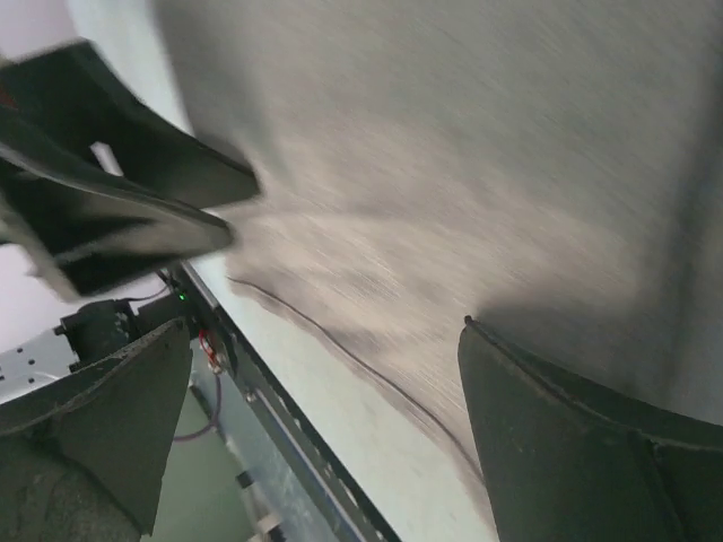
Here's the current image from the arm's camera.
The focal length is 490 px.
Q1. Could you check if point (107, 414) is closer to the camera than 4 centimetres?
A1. nope

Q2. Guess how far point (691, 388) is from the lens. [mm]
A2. Estimated at 106 millimetres.

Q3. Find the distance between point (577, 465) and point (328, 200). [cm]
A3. Approximately 14.4 centimetres.

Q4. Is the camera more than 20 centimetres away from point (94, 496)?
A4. nope

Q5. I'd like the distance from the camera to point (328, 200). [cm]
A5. Somewhere near 20.2 centimetres.

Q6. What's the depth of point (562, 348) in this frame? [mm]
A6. Roughly 130 millimetres from the viewpoint.

